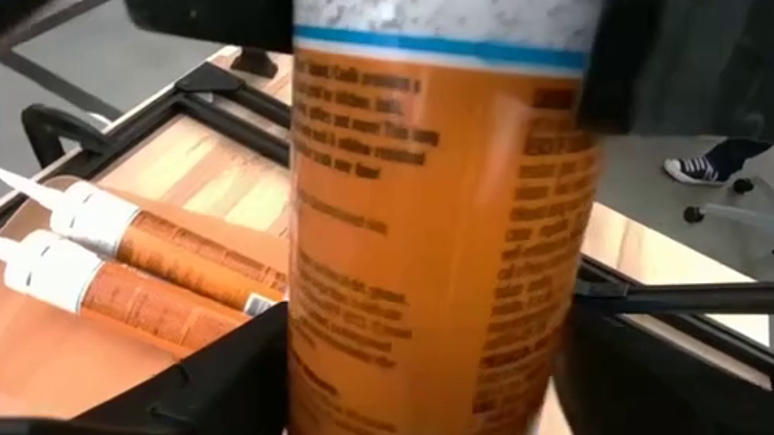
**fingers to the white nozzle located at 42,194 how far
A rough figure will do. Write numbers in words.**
Forty-three centimetres.

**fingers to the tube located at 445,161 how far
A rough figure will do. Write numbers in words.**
Six centimetres.

